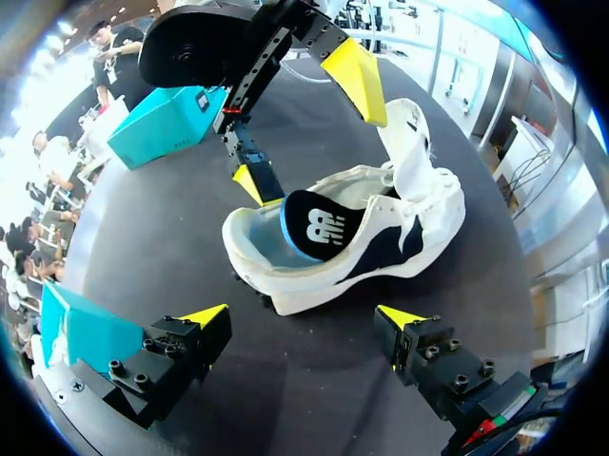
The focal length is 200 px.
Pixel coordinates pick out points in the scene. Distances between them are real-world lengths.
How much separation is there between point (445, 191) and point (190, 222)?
34.8 cm

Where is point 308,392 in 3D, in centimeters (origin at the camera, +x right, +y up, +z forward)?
(0.6, -17.6, 16.9)

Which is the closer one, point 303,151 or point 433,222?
point 433,222

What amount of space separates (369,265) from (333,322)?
88mm

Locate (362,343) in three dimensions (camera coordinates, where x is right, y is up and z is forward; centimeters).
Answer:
(6.4, -12.1, 18.9)

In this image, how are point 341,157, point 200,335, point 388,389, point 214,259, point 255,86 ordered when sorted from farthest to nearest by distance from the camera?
1. point 341,157
2. point 214,259
3. point 388,389
4. point 255,86
5. point 200,335

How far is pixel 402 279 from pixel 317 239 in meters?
0.134

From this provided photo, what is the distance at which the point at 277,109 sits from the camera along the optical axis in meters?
0.420

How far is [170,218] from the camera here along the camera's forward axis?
1.005 ft

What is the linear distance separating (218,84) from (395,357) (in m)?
0.205

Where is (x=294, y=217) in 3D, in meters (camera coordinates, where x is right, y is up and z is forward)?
(-0.006, 0.012, 0.150)

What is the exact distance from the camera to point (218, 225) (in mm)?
283

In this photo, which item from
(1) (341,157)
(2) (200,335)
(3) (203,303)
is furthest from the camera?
(1) (341,157)

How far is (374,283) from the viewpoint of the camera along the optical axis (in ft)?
0.715

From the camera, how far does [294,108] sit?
413 millimetres

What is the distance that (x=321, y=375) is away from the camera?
0.583ft

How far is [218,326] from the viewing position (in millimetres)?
86

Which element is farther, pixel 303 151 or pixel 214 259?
pixel 303 151

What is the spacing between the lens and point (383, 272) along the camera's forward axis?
193 mm

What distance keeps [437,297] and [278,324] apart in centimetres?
19.3

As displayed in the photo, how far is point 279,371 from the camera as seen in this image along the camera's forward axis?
18.4 centimetres

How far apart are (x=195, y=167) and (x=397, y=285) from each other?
16.24 inches

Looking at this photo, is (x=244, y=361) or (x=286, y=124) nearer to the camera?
(x=244, y=361)
